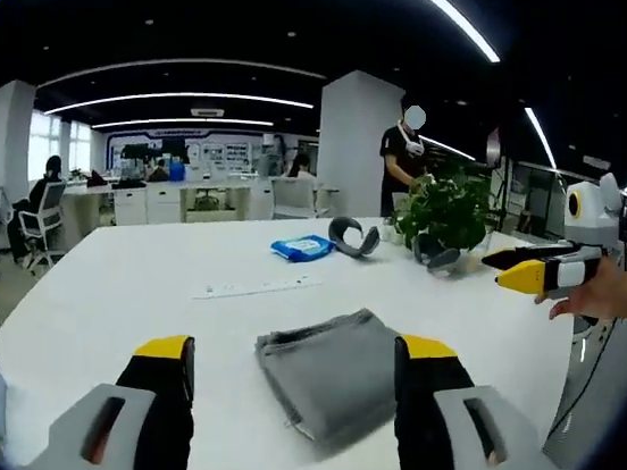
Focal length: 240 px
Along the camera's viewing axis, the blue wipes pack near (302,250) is 69 cm out.
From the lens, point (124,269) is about 46 cm away.
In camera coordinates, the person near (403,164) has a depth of 157 cm.
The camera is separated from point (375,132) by 334 cm.
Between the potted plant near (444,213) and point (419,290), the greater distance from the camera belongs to the potted plant near (444,213).
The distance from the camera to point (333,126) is 377 cm.
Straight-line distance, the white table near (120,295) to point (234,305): 25 cm.
